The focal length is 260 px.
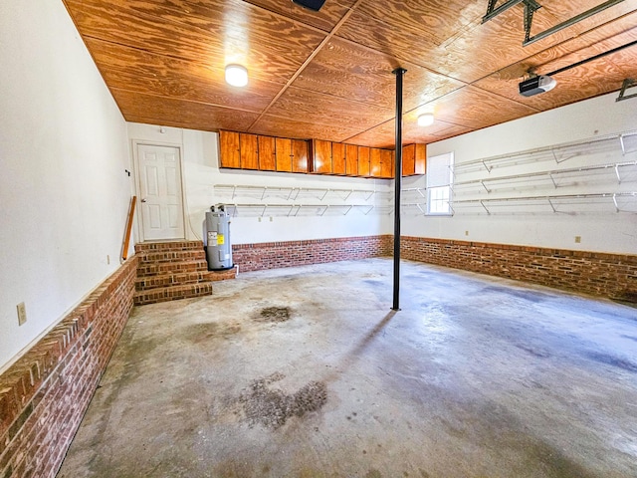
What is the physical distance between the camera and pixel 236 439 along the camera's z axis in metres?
1.58

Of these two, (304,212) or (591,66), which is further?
(304,212)

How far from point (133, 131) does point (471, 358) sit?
6.61 meters

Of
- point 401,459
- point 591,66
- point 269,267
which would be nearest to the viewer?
point 401,459

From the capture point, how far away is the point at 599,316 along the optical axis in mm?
3365

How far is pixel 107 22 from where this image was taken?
249 cm

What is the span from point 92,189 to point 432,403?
11.9 feet

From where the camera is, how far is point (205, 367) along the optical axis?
2.33 meters

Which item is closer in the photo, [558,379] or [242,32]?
[558,379]

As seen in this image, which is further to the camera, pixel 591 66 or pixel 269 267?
pixel 269 267

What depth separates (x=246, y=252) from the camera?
639 cm

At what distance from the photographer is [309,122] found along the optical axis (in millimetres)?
5477

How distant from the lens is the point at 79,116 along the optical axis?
96.1 inches

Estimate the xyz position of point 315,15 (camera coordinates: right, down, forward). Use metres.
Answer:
(-0.03, -2.09, 2.46)

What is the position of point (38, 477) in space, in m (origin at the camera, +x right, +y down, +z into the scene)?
(-1.29, 1.10, 1.21)

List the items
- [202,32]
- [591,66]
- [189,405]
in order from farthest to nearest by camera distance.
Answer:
[591,66], [202,32], [189,405]

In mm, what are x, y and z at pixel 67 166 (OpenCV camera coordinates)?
(-1971, -566, 2064)

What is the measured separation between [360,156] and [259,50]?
16.0ft

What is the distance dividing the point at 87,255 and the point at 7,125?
4.60 feet

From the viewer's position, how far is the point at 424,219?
24.1ft

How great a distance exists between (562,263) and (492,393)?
4124mm

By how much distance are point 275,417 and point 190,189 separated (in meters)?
5.28

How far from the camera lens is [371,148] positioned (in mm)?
7684
